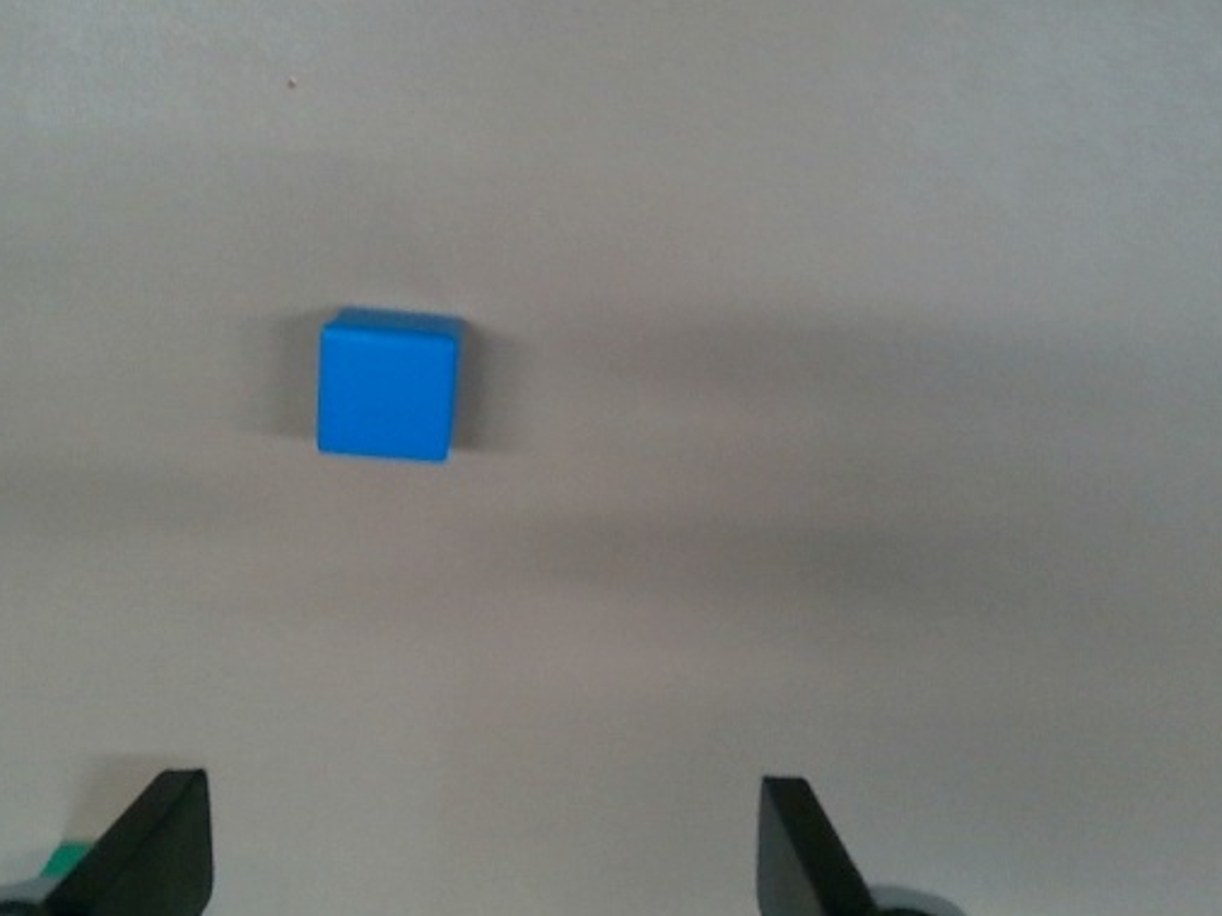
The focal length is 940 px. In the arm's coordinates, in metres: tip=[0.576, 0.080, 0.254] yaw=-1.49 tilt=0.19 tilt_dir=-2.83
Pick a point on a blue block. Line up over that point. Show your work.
Blue block: pixel (389, 384)
Spot straight below the gripper: (498, 423)
Error right in the picture ≈ -0.040 m
Error up in the picture ≈ 0.029 m
Picture right, in the arm's axes = (cos(yaw), sin(yaw)) = (cos(-1.49), sin(-1.49)) = (0.081, -0.997)
Picture up, in the arm's axes = (-sin(yaw), cos(yaw)) = (0.997, 0.081)
Move = error right × picture right + error up × picture up = -0.040 × (0.081, -0.997) + 0.029 × (0.997, 0.081) = (0.026, 0.042) m
Goal = tip + move = (0.576, 0.080) + (0.026, 0.042) = (0.602, 0.122) m
Distance to move = √(0.026² + 0.042²) = 0.049 m
Lined up to begin with (within 0.02 m)? 0.049 ≥ 0.02, so no
